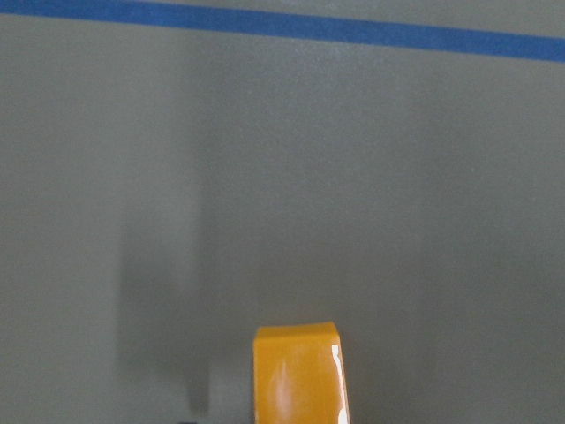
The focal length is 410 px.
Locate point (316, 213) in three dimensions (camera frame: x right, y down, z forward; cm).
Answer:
(1.4, 0.1, 16.8)

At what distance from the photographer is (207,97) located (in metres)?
0.171

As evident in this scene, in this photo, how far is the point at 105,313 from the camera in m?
0.168

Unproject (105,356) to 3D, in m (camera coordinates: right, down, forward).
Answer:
(-0.073, 0.060, 0.168)

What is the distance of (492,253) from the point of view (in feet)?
0.546

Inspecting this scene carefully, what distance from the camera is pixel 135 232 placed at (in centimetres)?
16.9

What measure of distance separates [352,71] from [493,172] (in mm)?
71

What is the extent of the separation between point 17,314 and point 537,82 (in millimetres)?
236

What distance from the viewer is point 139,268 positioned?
0.169 meters

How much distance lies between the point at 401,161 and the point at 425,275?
0.048 m

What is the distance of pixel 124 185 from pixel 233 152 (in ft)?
0.156

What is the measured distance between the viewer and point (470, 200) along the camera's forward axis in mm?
167

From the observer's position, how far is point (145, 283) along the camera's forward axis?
16.8 cm

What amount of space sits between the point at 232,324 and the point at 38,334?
0.265 ft

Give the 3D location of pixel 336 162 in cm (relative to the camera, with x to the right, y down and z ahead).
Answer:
(2.2, -2.0, 16.9)

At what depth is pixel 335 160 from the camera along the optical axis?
0.169 metres

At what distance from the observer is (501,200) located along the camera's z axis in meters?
0.167

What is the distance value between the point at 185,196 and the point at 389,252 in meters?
0.087
